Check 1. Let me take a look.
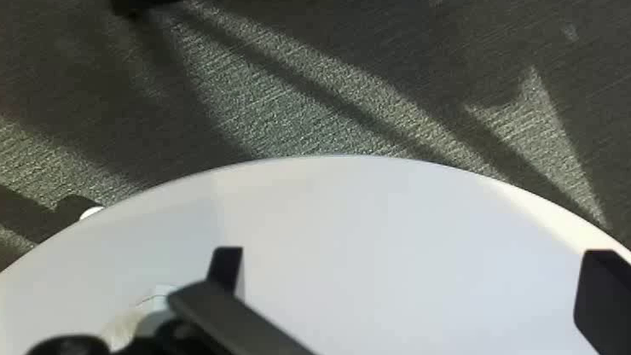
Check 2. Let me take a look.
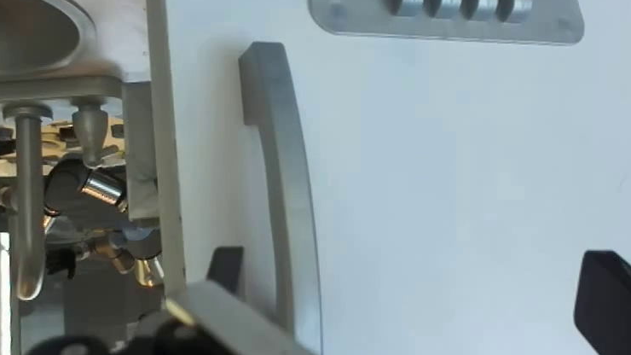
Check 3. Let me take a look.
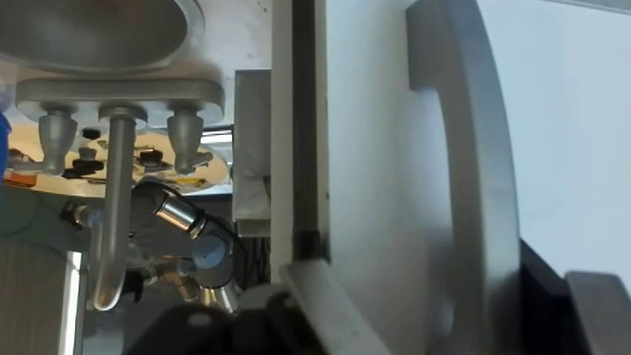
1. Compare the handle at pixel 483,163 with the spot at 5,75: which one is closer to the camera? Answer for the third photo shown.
The handle at pixel 483,163
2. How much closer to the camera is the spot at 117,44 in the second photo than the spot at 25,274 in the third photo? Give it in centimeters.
266.0 cm
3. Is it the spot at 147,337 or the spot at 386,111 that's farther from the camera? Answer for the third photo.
The spot at 386,111
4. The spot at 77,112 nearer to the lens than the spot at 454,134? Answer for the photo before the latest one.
No
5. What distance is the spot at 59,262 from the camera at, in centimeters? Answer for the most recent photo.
324.7 cm
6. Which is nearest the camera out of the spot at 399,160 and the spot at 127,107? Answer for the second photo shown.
The spot at 399,160
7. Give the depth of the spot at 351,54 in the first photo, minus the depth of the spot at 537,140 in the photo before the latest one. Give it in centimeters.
89.9 cm
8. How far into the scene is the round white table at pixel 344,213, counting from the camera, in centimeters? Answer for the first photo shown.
41.4 cm
